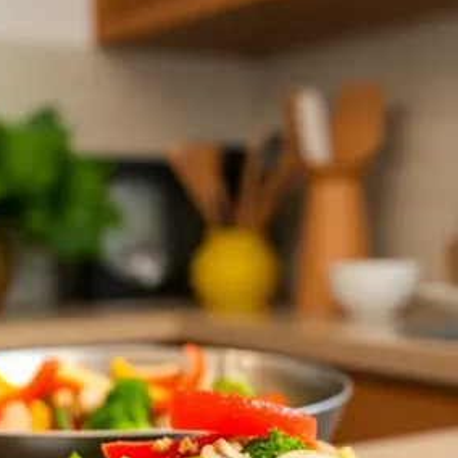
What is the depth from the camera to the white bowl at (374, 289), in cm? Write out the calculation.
Edge pixels: (328, 280), (419, 280)
Physical size across the line of sight ≈ 11.9 cm
Size in the image = 419 − 328 = 91 px
Focal length ≈ 2110 px
Depth = focal length × physical size / size in the image = 2110 × 11.9 / 91 = 275.9 cm
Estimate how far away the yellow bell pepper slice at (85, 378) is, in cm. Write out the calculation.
Edge pixels: (59, 369), (111, 386)
Physical size across the line of sight ≈ 3.1 cm
Size in the image = √((111 − 59)² + (386 − 369)²) = 55 px
Depth = focal length × physical size / size in the image = 2110 × 3.1 / 55 = 118.9 cm
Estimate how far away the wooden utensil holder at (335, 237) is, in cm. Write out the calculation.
Edge pixels: (338, 175), (327, 316)
Physical size across the line of sight ≈ 20.7 cm
Size in the image = √((338 − 327)² + (316 − 175)²) = 141 px
Depth = focal length × physical size / size in the image = 2110 × 20.7 / 141 = 309.8 cm
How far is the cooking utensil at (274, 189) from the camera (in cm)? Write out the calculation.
Edge pixels: (284, 139), (261, 229)
Physical size across the line of sight ≈ 14.6 cm
Size in the image = √((284 − 261)² + (229 − 139)²) = 93 px
Depth = focal length × physical size / size in the image = 2110 × 14.6 / 93 = 331.2 cm
